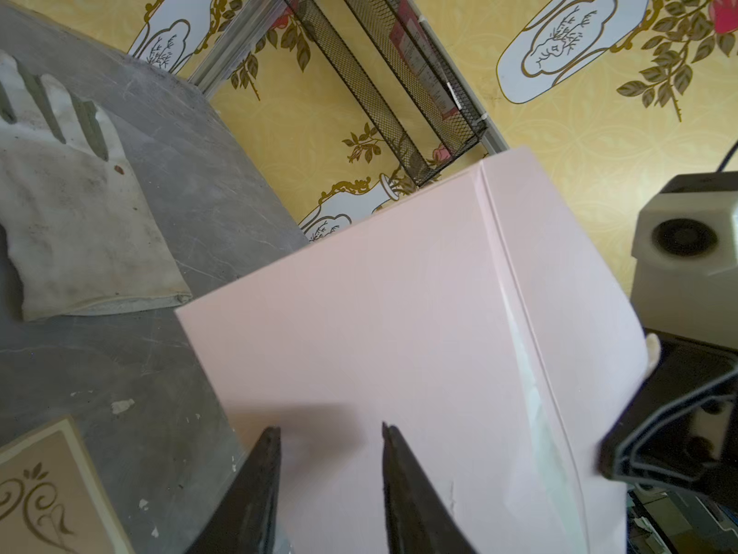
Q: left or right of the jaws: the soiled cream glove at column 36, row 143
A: Easy: left.
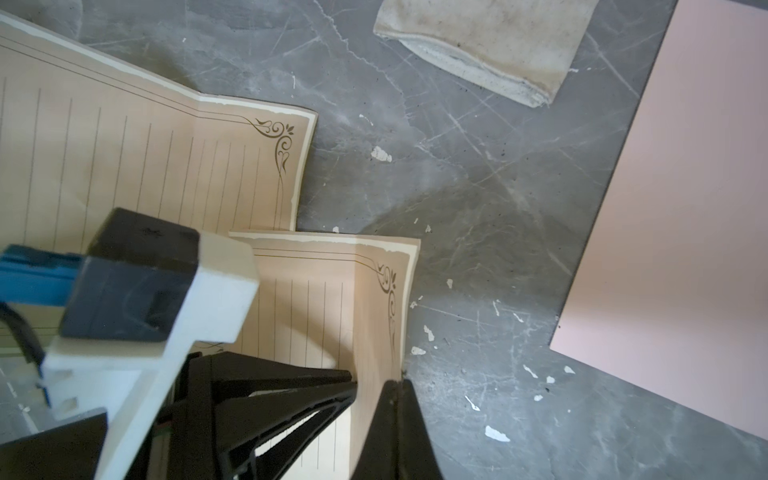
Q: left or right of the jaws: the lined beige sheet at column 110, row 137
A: Easy: left.
